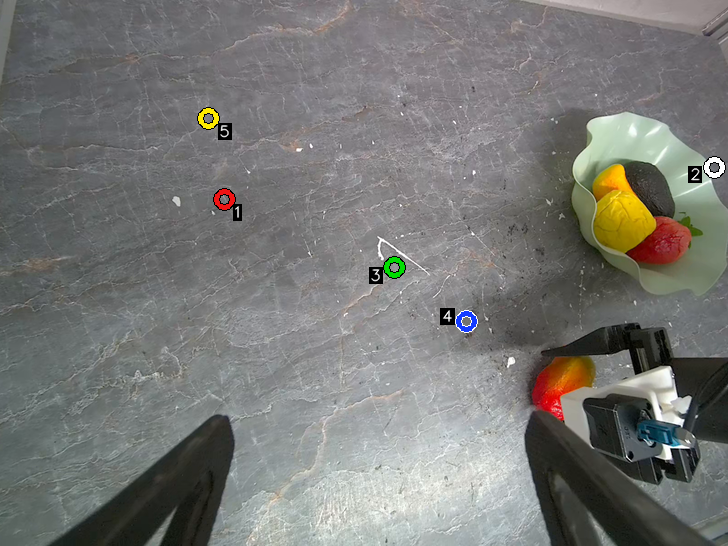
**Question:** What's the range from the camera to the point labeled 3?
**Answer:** 13.1 inches

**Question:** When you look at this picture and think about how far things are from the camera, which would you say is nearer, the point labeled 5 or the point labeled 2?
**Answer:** the point labeled 5

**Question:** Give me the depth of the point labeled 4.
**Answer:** 13.2 inches

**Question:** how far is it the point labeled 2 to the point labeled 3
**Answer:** 23.4 inches

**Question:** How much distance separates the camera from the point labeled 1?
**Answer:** 12.3 inches

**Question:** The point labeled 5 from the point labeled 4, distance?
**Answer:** 13.5 inches

